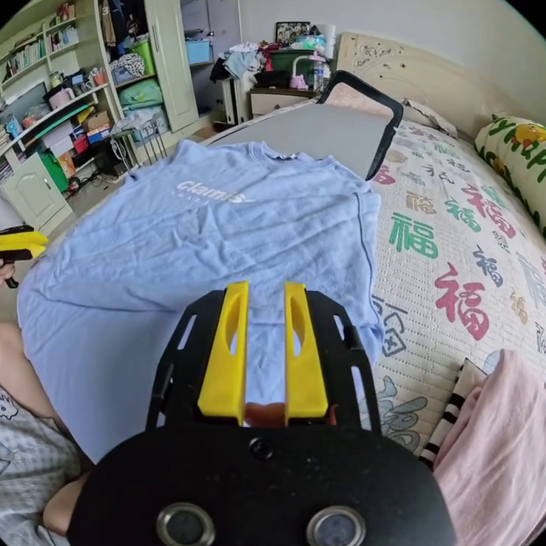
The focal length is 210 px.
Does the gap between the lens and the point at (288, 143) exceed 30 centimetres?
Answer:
yep
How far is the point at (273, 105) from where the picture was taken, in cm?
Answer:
roughly 156.3 centimetres
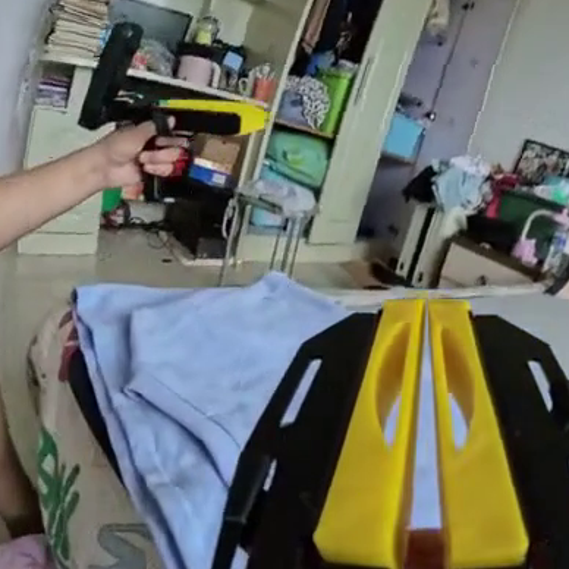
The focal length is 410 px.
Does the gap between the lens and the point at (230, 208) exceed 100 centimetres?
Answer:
yep
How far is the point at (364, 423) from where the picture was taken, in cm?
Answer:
roughly 7.8 centimetres
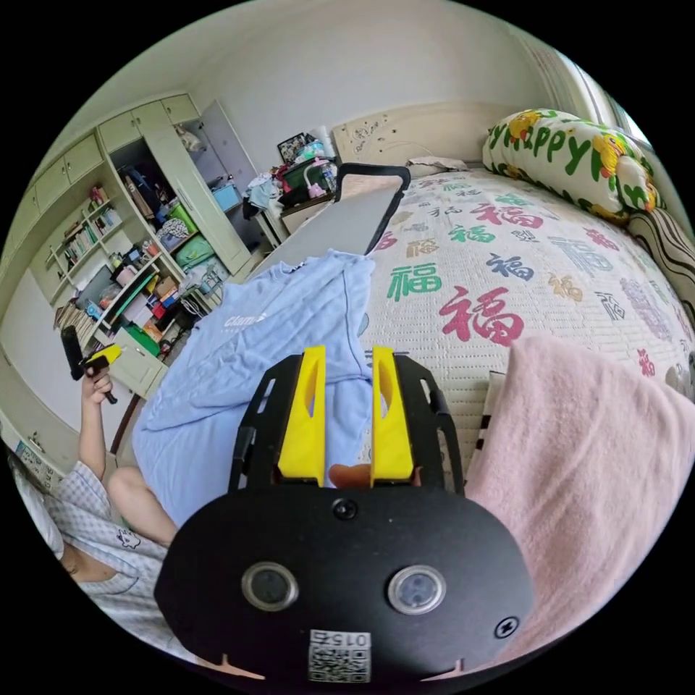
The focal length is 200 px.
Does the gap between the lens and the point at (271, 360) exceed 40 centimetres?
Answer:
nope
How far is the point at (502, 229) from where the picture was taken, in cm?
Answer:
roughly 39.6 centimetres
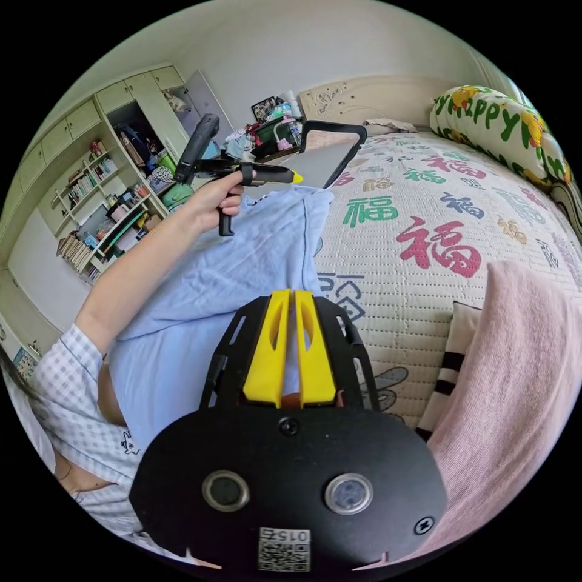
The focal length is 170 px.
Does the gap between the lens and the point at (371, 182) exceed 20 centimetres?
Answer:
yep
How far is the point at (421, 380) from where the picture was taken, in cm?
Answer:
roughly 11.9 centimetres
